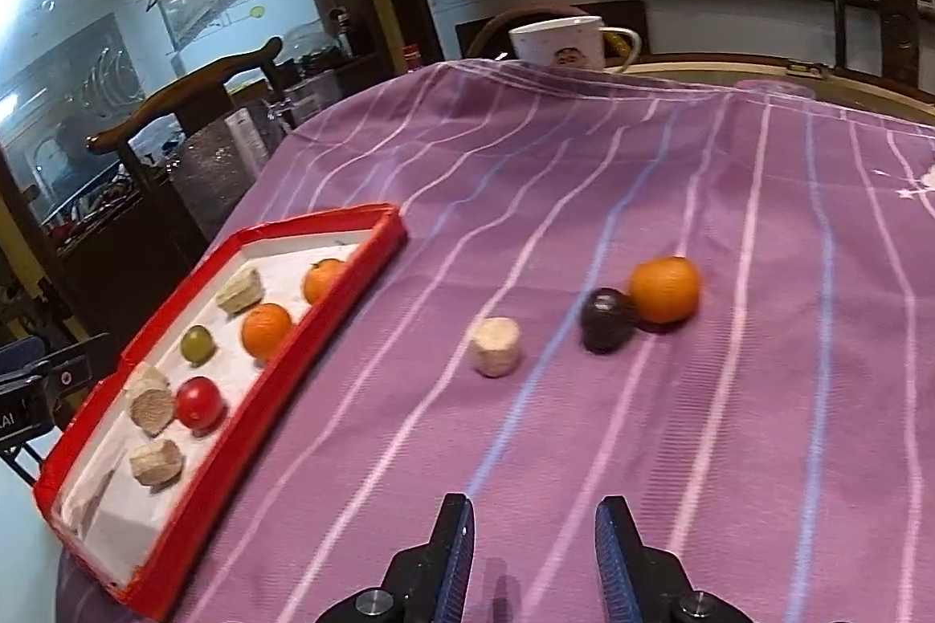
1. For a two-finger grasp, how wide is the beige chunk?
about 24 millimeters
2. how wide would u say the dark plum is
about 27 millimeters
